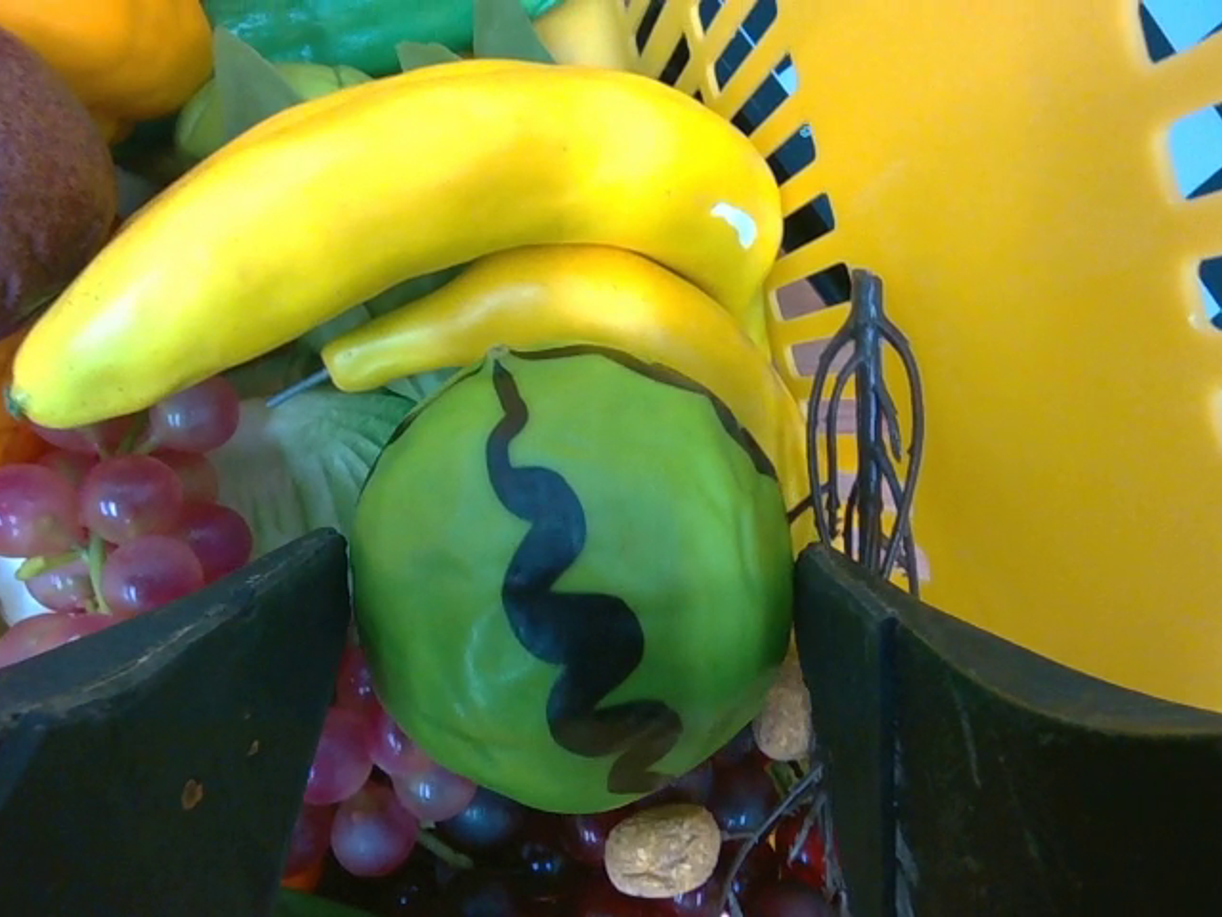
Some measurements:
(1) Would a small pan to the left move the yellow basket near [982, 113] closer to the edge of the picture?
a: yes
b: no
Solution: a
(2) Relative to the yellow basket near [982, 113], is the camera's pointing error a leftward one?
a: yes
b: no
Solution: a
